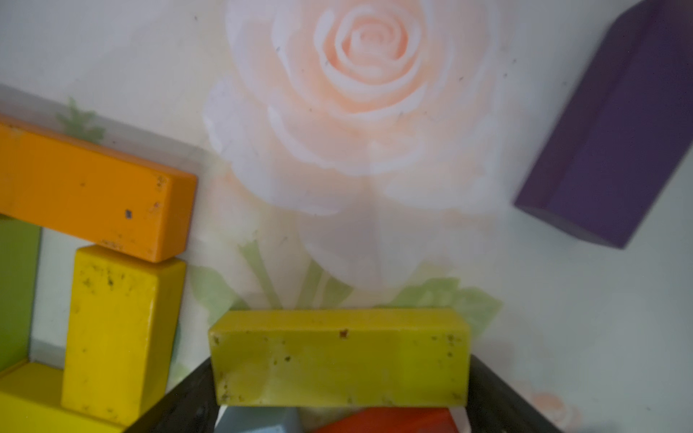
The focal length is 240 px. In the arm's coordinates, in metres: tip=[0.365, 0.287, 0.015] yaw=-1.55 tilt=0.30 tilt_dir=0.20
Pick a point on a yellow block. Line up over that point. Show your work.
Yellow block: pixel (383, 357)
Where the gripper would land: (342, 362)
Gap right in the picture ≈ 0.014 m
Gap up in the picture ≈ 0.011 m
Picture right, in the arm's axes = (cos(yaw), sin(yaw)) = (cos(-1.55), sin(-1.55)) = (0.021, -1.000)
Picture up, in the arm's axes = (-sin(yaw), cos(yaw)) = (1.000, 0.021)
Move = gap right × picture right + gap up × picture up = 0.014 × (0.021, -1.000) + 0.011 × (1.000, 0.021) = (0.011, -0.014) m
New position = tip + move = (0.365, 0.287) + (0.011, -0.014) = (0.376, 0.273) m
Length of the move = √(0.011² + (-0.014)²) = 0.018 m
Lined up before moving (within 0.02 m)? 0.018 < 0.02, so yes
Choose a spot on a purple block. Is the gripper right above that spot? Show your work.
Purple block: pixel (622, 137)
Where the gripper would land: (342, 362)
Gap right in the picture ≈ 0.080 m
Gap up in the picture ≈ 0.077 m
Picture right, in the arm's axes = (cos(yaw), sin(yaw)) = (cos(-1.55), sin(-1.55)) = (0.021, -1.000)
Picture up, in the arm's axes = (-sin(yaw), cos(yaw)) = (1.000, 0.021)
Move = gap right × picture right + gap up × picture up = 0.080 × (0.021, -1.000) + 0.077 × (1.000, 0.021) = (0.079, -0.078) m
New position = tip + move = (0.365, 0.287) + (0.079, -0.078) = (0.444, 0.209) m
Length of the move = √(0.079² + (-0.078)²) = 0.111 m
Lined up (within 0.02 m)? 0.111 ≥ 0.02, so no
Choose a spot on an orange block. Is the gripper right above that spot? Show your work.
Orange block: pixel (75, 187)
Where the gripper would land: (342, 362)
Gap right in the picture ≈ -0.088 m
Gap up in the picture ≈ 0.064 m
Picture right, in the arm's axes = (cos(yaw), sin(yaw)) = (cos(-1.55), sin(-1.55)) = (0.021, -1.000)
Picture up, in the arm's axes = (-sin(yaw), cos(yaw)) = (1.000, 0.021)
Move = gap right × picture right + gap up × picture up = -0.088 × (0.021, -1.000) + 0.064 × (1.000, 0.021) = (0.062, 0.089) m
New position = tip + move = (0.365, 0.287) + (0.062, 0.089) = (0.427, 0.376) m
Length of the move = √(0.062² + 0.089²) = 0.108 m
Lined up (within 0.02 m)? 0.108 ≥ 0.02, so no
